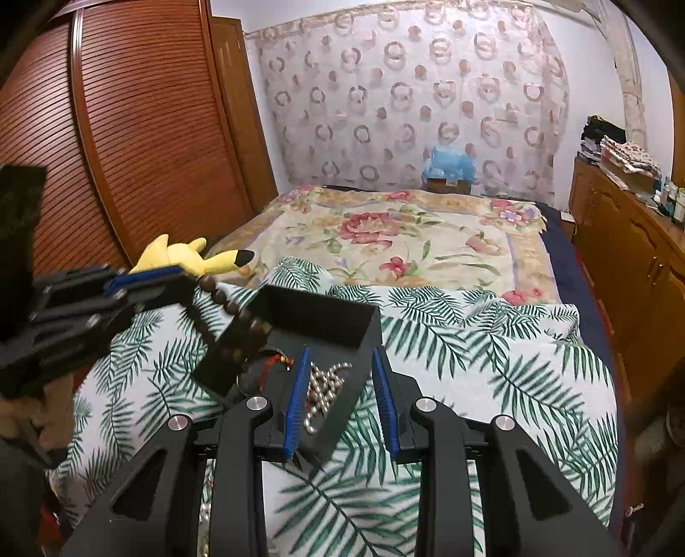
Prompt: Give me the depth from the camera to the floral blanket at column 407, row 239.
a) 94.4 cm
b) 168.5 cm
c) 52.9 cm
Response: a) 94.4 cm

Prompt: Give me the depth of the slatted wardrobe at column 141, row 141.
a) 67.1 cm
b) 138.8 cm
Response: a) 67.1 cm

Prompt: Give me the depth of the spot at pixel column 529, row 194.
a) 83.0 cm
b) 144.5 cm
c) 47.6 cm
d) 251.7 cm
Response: b) 144.5 cm

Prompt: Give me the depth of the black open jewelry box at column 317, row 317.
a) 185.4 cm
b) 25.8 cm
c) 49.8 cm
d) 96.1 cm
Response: b) 25.8 cm

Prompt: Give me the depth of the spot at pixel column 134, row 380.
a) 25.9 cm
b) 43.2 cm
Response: a) 25.9 cm

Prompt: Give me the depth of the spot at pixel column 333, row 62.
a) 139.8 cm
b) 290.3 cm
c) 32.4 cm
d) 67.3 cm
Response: a) 139.8 cm

